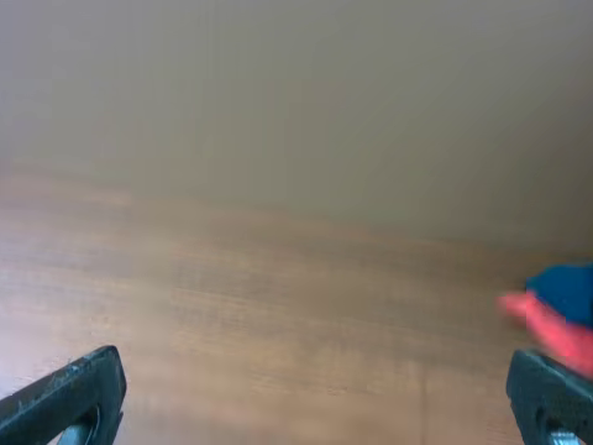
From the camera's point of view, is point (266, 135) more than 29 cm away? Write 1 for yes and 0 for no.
1
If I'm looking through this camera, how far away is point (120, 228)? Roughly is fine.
56 cm
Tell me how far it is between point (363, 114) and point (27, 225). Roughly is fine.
47 cm
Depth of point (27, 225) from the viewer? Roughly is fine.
55 cm
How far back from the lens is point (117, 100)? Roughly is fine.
61 cm
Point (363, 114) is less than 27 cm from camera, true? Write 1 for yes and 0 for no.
0
